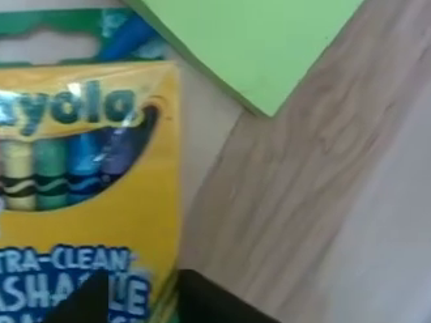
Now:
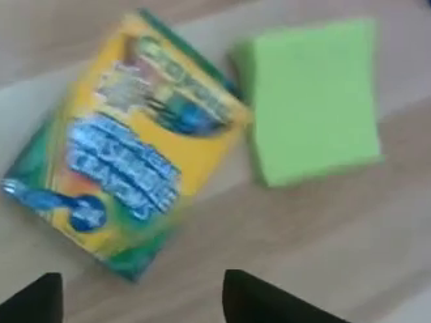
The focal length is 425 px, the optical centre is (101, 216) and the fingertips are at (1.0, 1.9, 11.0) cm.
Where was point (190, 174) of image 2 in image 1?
[146, 244]
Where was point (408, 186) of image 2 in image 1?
out of view
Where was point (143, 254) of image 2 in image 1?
out of view
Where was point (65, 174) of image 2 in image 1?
out of view
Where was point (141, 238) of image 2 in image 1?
out of view
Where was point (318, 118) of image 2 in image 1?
out of view
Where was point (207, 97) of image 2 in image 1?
[79, 108]
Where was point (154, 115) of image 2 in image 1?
[29, 204]
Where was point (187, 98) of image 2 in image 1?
[58, 135]
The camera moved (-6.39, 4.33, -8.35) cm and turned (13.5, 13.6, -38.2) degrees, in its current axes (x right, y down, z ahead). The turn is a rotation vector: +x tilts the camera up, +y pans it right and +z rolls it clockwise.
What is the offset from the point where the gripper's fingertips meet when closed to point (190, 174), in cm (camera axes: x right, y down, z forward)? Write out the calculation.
Match in image 1: (146, 244)
Lens distortion: small
Without the rotation = (146, 244) rotated by (-13.5, -13.6, 38.2) degrees = (-11, 331)
Disparity in x = -11 − 190 = -201 px
Pixels from centre = -11 − 101 = -112 px
Depth = (focal length × move right − pixels from centre × move ahead) / disparity = (425 × (-6.39) − (-112) × (-8.35)) / (-201) = (-2715.75 − 935.2) / (-201) = -3650.95 / (-201) = 18.2 cm
Right of the camera = (x − centre x) × depth / focal length = (190 − 101) × 18.2 / 425 = 3.8 cm
Down from the camera = (y − centre y) × depth / focal length = (174 − 216) × 18.2 / 425 = -1.8 cm
From the fingertips = (right, down, depth) − fingertips = (3.8, -1.8, 18.2) − (1.0, 1.9, 11.0) = (2.8, -3.7, 7.2) cm
Would the fingertips close on that exact spot? no
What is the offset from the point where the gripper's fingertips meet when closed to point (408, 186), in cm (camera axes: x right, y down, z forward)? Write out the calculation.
Match in image 1: out of view, so can't triangulate
Depth ≈ 24.8 cm
Right of the camera ≈ 18.1 cm
Down from the camera ≈ -1.8 cm
From the fingertips = (right, down, depth) − fingertips = (18.1, -1.8, 24.8) − (1.0, 1.9, 11.0) = (17.1, -3.7, 13.8) cm
Would the fingertips close on that exact spot? no
